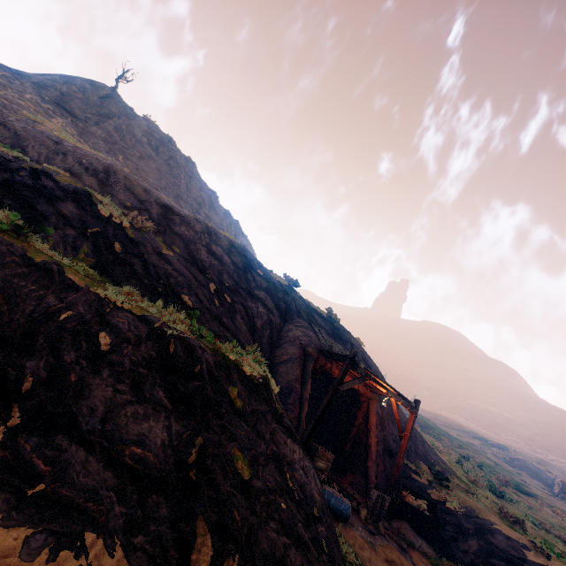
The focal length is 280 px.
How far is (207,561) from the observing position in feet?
10.6

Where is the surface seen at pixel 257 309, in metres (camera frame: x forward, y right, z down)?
(12.48, -1.11, 1.15)

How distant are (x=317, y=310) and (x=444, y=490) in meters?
10.6

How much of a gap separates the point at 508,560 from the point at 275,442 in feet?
37.7

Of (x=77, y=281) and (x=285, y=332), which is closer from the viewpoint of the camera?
(x=77, y=281)

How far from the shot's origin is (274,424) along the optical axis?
227 inches

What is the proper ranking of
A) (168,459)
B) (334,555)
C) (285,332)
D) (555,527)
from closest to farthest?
(168,459) → (334,555) → (285,332) → (555,527)

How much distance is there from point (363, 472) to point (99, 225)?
14.7 meters

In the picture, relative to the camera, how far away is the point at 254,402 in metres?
5.73

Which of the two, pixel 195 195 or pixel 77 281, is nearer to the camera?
pixel 77 281

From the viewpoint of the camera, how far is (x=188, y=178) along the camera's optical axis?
36.3 metres

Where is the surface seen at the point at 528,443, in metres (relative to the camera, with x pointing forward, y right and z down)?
(75.62, 65.58, 42.89)

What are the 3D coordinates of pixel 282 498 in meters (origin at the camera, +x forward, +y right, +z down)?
(4.48, -0.01, 3.41)

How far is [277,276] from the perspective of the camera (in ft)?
53.0

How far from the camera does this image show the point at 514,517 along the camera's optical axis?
1348cm

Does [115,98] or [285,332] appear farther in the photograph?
[115,98]

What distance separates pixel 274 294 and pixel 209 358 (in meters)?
8.55

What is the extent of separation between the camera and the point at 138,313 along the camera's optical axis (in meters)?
5.73

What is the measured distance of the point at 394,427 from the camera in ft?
52.1

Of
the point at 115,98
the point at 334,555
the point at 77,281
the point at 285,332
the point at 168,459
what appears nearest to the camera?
the point at 168,459

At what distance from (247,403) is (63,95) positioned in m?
35.5

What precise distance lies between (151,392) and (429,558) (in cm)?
1181

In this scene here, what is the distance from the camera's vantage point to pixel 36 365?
400 centimetres
